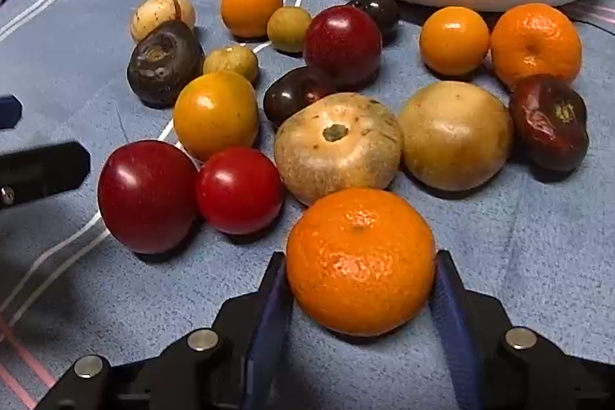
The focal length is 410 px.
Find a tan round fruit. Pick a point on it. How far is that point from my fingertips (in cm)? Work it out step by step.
Where the fingertips would meet: pixel (367, 271), depth ≈ 12.9 cm
Tan round fruit: pixel (455, 126), depth ≈ 13.9 cm
Forward = object depth − fingertip depth = 13.9 − 12.9 = 1.0 cm
Right of the fingertips ≈ 3.1 cm
Down from the fingertips ≈ -4.8 cm
Total distance = √(forward² + right² + down²) = √(1.0² + 3.1² + (-4.8)²) = 5.8 cm
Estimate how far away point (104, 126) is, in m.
0.19
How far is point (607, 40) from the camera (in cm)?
21.6
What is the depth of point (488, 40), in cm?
18.5
